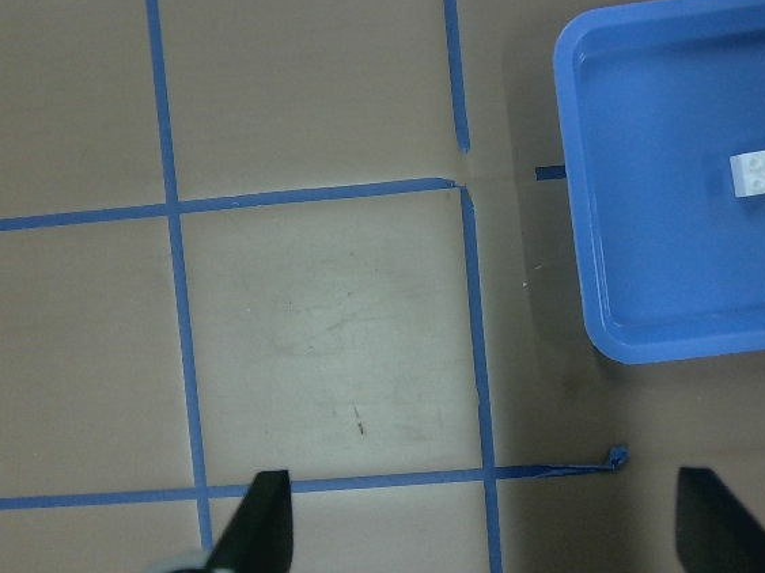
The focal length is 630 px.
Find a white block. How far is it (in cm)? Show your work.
Position in the image: (758, 173)
Opposite edges: (756, 152), (762, 194)
Span in pixels = sqrt((762 - 756)^2 + (194 - 152)^2) = 42 px
Actual span: about 3.2 cm
Distance = focal length * actual span / span in pixels = 630 * 3.2 / 42 = 48.0 cm
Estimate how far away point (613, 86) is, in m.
0.495
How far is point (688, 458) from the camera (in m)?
0.508
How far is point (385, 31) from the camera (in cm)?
50.6
